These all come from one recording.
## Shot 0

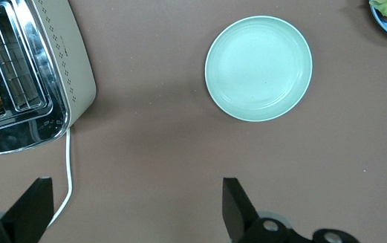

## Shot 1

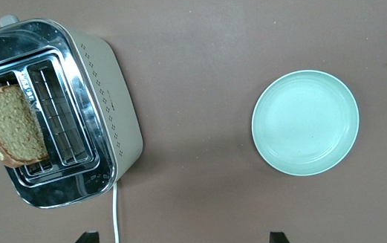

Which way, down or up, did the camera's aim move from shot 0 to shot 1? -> up
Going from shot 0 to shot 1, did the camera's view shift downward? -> no
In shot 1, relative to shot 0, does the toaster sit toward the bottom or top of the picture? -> bottom
